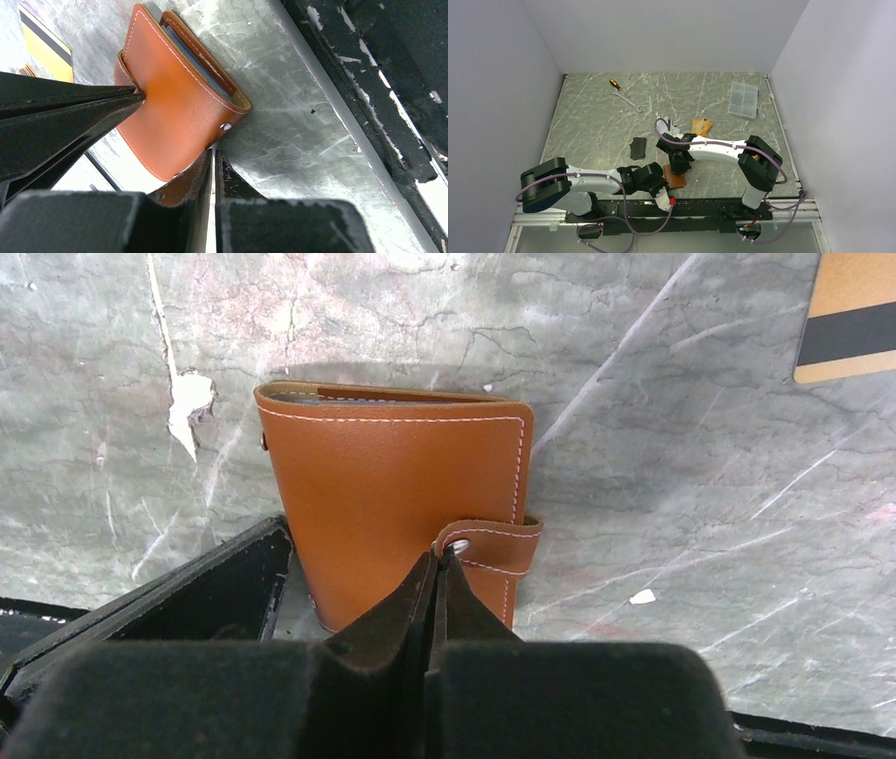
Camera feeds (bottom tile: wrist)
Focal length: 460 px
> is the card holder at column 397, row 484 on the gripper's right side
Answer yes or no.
No
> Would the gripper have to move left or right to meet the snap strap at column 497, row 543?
Should be right.
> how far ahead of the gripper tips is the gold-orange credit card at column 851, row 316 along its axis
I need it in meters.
Around 0.026 m forward.
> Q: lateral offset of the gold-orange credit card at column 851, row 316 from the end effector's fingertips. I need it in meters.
Estimate: 0.103 m right.
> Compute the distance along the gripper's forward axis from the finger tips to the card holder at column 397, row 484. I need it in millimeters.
About 10 mm, forward only.
